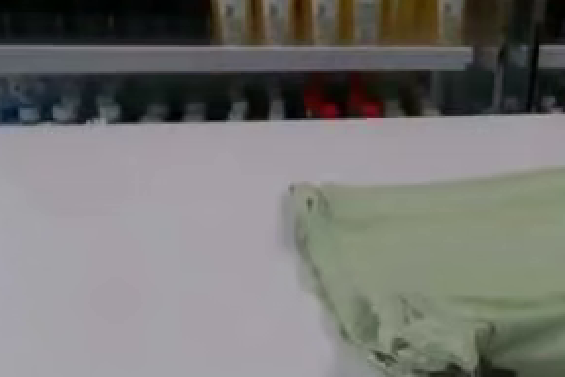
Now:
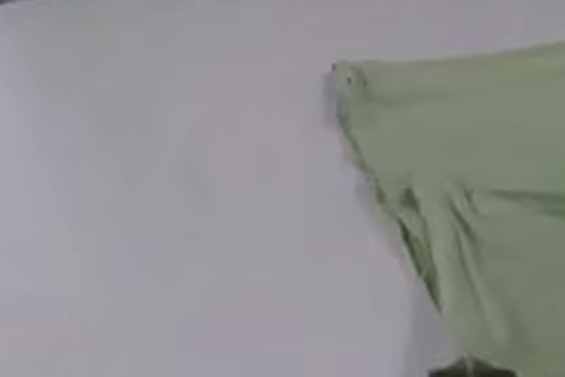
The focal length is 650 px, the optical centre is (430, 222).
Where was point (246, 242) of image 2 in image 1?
out of view
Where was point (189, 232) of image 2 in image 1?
out of view
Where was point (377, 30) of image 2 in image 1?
[378, 184]
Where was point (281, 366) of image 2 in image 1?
out of view
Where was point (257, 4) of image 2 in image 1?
[244, 147]
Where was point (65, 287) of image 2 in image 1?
out of view
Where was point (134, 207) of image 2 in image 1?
out of view
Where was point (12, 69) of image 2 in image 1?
out of view
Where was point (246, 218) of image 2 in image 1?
out of view
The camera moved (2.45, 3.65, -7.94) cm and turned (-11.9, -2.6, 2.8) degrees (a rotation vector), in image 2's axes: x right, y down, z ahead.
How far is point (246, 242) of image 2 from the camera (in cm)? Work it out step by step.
Match in image 1: out of view, so can't triangulate
Estimated depth ≈ 35.9 cm
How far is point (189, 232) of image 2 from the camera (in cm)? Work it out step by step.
Match in image 1: out of view, so can't triangulate
Estimated depth ≈ 36.5 cm
